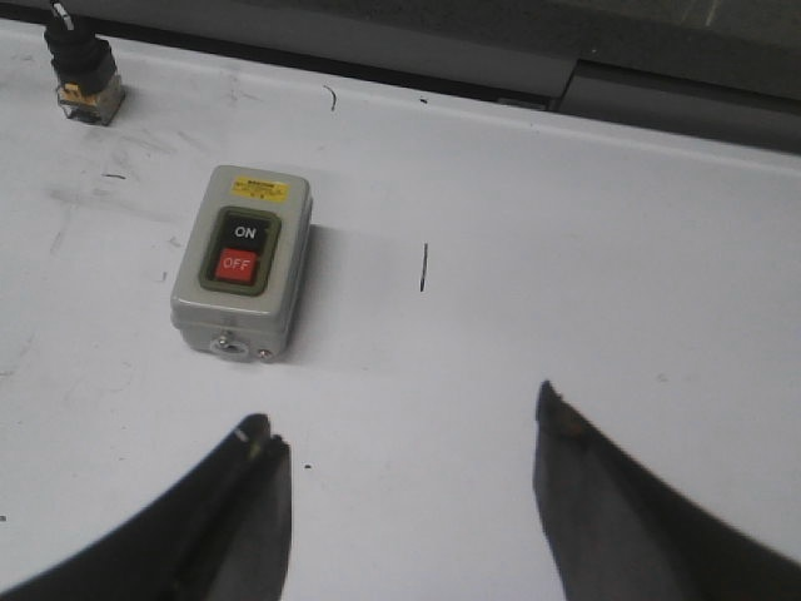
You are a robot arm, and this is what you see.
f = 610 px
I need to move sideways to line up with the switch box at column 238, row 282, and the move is 0.084 meters left.
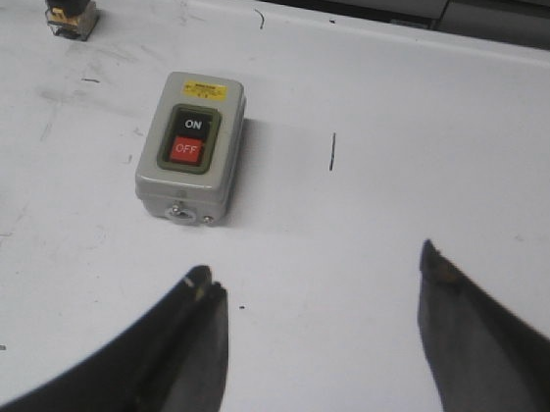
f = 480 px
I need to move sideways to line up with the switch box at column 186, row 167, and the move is 0.083 meters left.
